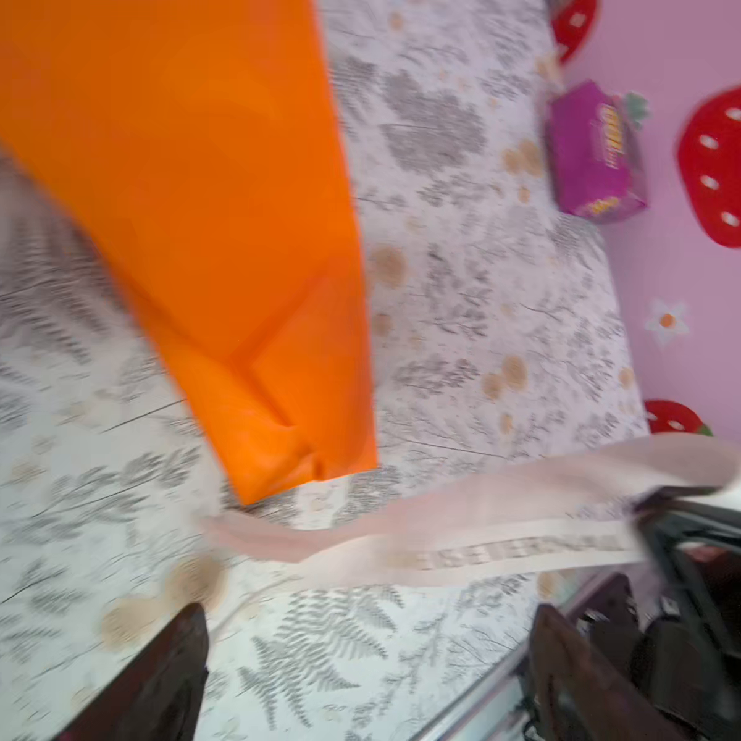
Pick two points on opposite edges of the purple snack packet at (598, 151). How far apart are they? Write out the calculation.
Actual size ~ 11.1 cm
Opposite edges: (551, 158), (636, 146)
Apparent size = sqrt((636 - 551)**2 + (158 - 146)**2) = 86 px
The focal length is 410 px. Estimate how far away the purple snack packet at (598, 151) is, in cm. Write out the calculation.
Depth = focal length * actual size / apparent size = 410 * 11.1 / 86 = 52.9 cm
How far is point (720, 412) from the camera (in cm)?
56.4
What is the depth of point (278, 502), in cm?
30.6
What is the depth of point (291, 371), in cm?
23.9
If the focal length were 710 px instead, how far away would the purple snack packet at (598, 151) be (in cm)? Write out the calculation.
Depth = focal length * actual size / apparent size = 710 * 11.1 / 86 = 91.6 cm
